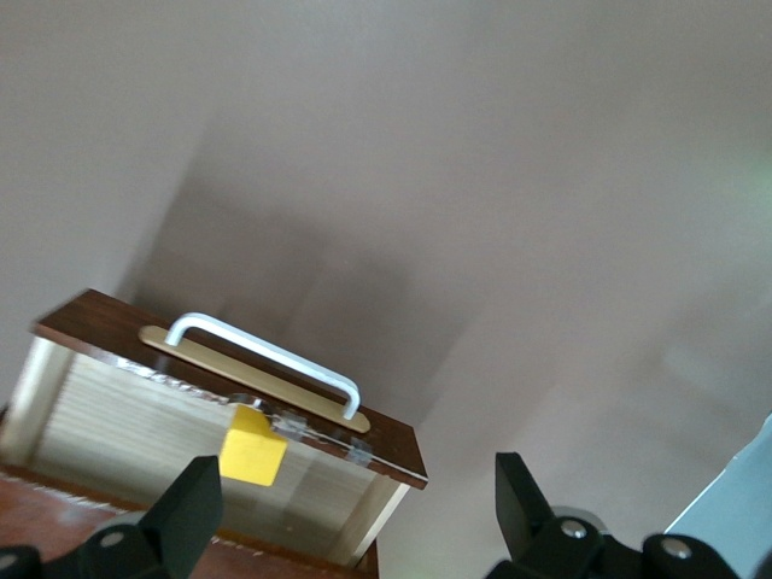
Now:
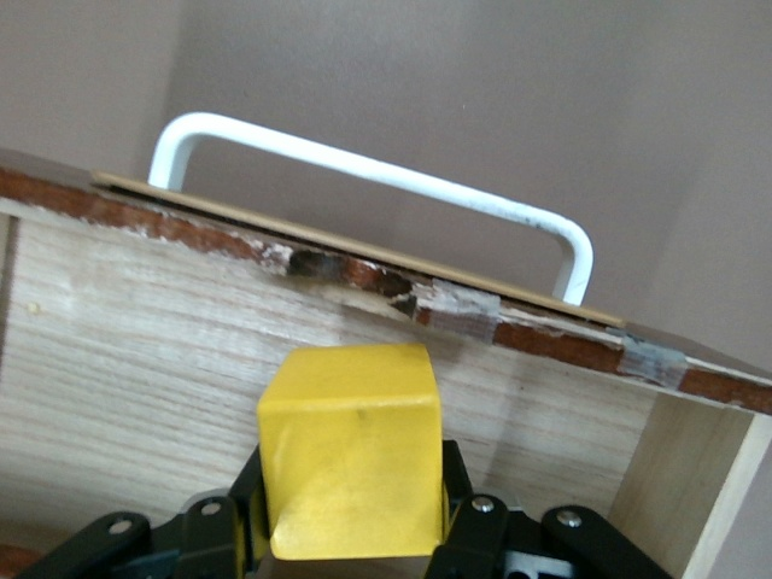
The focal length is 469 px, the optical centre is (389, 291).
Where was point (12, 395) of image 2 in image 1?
[65, 405]
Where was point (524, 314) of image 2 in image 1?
[314, 432]
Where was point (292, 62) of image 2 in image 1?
[246, 214]
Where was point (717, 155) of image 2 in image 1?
[483, 312]
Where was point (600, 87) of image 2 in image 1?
[426, 265]
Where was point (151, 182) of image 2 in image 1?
[166, 342]
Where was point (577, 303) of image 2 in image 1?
[349, 418]
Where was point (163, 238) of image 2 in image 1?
[175, 389]
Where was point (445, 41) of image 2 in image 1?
[341, 222]
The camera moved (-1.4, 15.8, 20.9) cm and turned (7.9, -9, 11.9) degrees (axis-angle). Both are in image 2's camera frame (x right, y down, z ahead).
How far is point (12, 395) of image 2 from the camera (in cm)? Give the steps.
In image 1: (65, 405)
Lens distortion: small
With the camera's turn undone = (65, 405) rotated by (-7.9, 9, -11.9) degrees = (185, 519)
Shift in x = 185 − 12 = 173 px
Pixels from centre = 185 − 389 = -204 px
Depth = (focal length × move right − pixels from centre × move ahead) / shift = (469 × (-1.4) − (-204) × 20.9) / 173 = (-656.6 − (-4263.6)) / 173 = 3607 / 173 = 20.8 cm
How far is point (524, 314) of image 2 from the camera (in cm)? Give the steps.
In image 1: (314, 432)
Lens distortion: small
With the camera's turn undone = (314, 432) rotated by (-7.9, 9, -11.9) degrees = (425, 510)
Shift in y = 510 − 314 = 196 px
Pixels from centre = 510 − 291 = 219 px
Depth = (focal length × move down − pixels from centre × move ahead) / shift = (469 × 15.8 − 219 × 20.9) / 196 = (7410.2 − 4577.1) / 196 = 2833.1 / 196 = 14.5 cm
